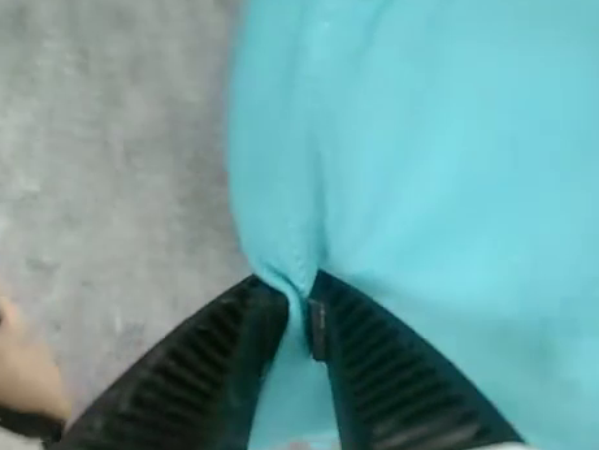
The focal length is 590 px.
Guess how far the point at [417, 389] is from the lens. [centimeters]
9.4 centimeters
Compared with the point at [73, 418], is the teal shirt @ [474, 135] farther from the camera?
no
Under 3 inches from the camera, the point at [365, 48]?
no
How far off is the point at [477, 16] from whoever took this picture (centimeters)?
9.1 centimeters
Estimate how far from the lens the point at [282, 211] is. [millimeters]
115 millimeters
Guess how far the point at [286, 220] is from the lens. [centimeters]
11.5 centimeters
